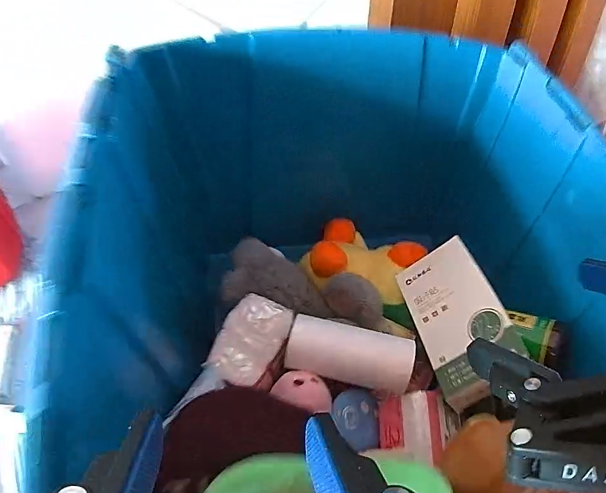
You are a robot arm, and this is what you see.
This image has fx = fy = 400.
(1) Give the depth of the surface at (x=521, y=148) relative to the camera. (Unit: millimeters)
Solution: 352mm.
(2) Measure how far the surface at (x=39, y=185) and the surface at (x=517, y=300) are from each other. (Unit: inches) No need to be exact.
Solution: 28in.
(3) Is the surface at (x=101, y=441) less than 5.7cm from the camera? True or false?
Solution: False.
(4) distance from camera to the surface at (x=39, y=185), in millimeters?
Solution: 559mm.
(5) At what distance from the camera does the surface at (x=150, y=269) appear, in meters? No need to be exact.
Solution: 0.25m.
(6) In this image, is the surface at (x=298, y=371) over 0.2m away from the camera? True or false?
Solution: True.
